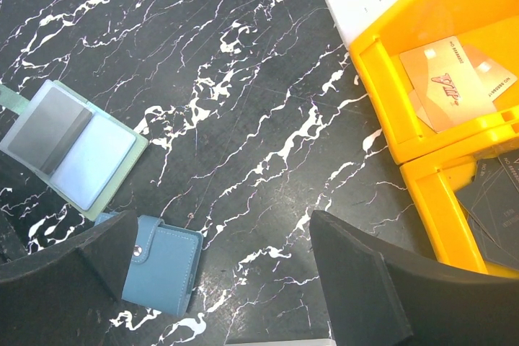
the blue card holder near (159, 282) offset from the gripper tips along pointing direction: 26 millimetres
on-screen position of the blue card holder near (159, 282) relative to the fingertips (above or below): Below
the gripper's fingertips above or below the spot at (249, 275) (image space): Above
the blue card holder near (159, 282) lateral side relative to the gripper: Left
